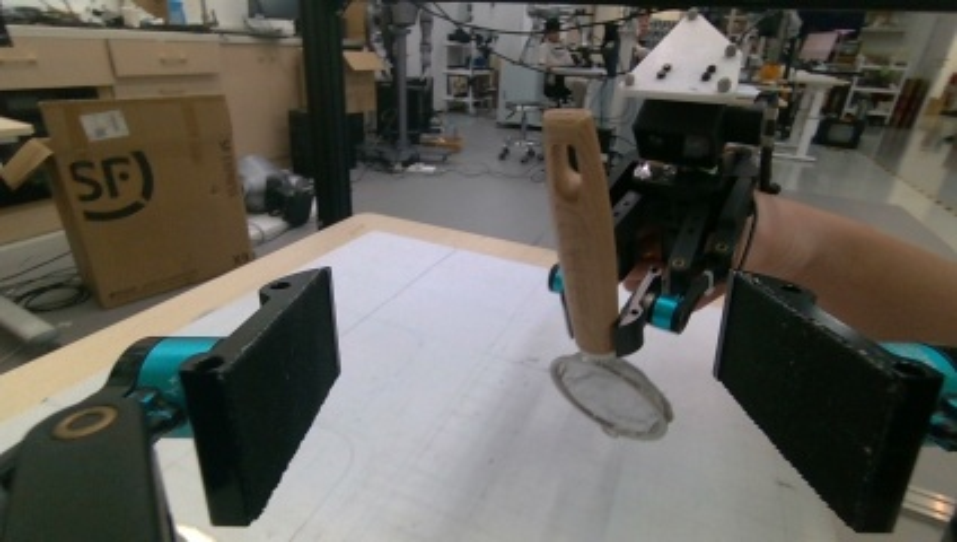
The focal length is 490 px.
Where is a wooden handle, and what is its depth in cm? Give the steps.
Position in the image: (576, 186)
Edges: (557, 235), (613, 227)
Span in the image = √((613 - 557)² + (235 - 227)²) = 57 px
True span ≈ 2.0 cm
Distance from the camera = focal length × true span / span in the image = 490 × 2.0 / 57 = 17.2 cm
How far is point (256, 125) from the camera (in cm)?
301.8
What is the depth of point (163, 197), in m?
1.664
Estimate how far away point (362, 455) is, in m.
0.318
